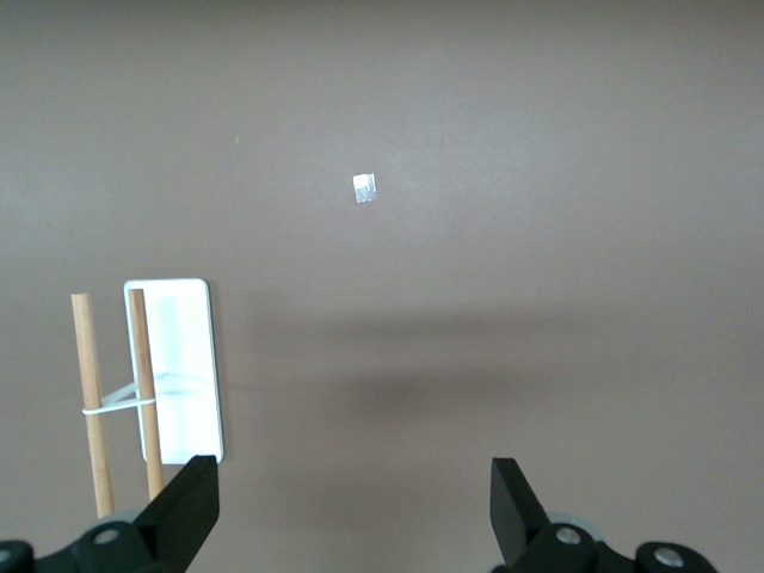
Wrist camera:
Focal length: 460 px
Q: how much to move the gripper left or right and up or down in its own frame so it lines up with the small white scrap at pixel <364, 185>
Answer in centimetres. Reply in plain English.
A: It's 1.5 cm left and 15.3 cm up in the gripper's frame.
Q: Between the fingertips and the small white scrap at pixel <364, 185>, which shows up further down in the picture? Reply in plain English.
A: In the picture, the fingertips appear further down.
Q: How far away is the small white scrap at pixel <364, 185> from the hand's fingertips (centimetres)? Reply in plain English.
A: roughly 42.3 cm
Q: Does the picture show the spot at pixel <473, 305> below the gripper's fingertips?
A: No.
